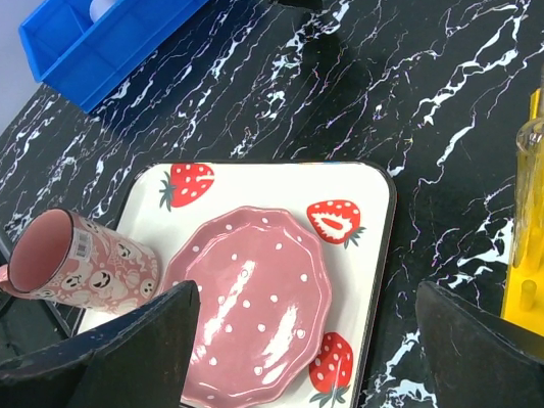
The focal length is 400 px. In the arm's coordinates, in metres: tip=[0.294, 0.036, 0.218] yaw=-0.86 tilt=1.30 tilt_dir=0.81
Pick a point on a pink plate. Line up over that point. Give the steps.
Pink plate: at (256, 265)
Going straight down, the gripper lands at: (402, 357)
Offset right in the picture ≈ -0.134 m
Offset up in the picture ≈ 0.096 m
Picture right, in the arm's axes = (cos(yaw), sin(yaw)) = (cos(-0.86), sin(-0.86)) = (0.652, -0.758)
Picture up, in the arm's axes = (-sin(yaw), cos(yaw)) = (0.758, 0.652)
Move = offset right × picture right + offset up × picture up = -0.134 × (0.652, -0.758) + 0.096 × (0.758, 0.652) = (-0.015, 0.164) m
Target = tip + move = (0.294, 0.036) + (-0.015, 0.164) = (0.279, 0.200) m
Length of the move = √((-0.015)² + 0.164²) = 0.165 m
Lined up before moving (within 0.02 m)? 0.165 ≥ 0.02, so no
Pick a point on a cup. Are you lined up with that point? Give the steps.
Cup: at (69, 260)
Going straight down, the gripper lands at: (402, 357)
Offset right in the picture ≈ -0.268 m
Offset up in the picture ≈ 0.086 m
Picture right, in the arm's axes = (cos(yaw), sin(yaw)) = (cos(-0.86), sin(-0.86)) = (0.652, -0.758)
Picture up, in the arm's axes = (-sin(yaw), cos(yaw)) = (0.758, 0.652)
Move = offset right × picture right + offset up × picture up = -0.268 × (0.652, -0.758) + 0.086 × (0.758, 0.652) = (-0.110, 0.259) m
Target = tip + move = (0.294, 0.036) + (-0.110, 0.259) = (0.184, 0.295) m
Length of the move = √((-0.110)² + 0.259²) = 0.281 m
Lined up (within 0.02 m)? 0.281 ≥ 0.02, so no
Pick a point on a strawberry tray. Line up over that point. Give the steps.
Strawberry tray: at (342, 200)
Going straight down, the gripper lands at: (402, 357)
Offset right in the picture ≈ -0.043 m
Offset up in the picture ≈ 0.152 m
Picture right, in the arm's axes = (cos(yaw), sin(yaw)) = (cos(-0.86), sin(-0.86)) = (0.652, -0.758)
Picture up, in the arm's axes = (-sin(yaw), cos(yaw)) = (0.758, 0.652)
Move = offset right × picture right + offset up × picture up = -0.043 × (0.652, -0.758) + 0.152 × (0.758, 0.652) = (0.087, 0.132) m
Target = tip + move = (0.294, 0.036) + (0.087, 0.132) = (0.381, 0.168) m
Length of the move = √(0.087² + 0.132²) = 0.158 m
Lined up before moving (within 0.02 m)? 0.158 ≥ 0.02, so no
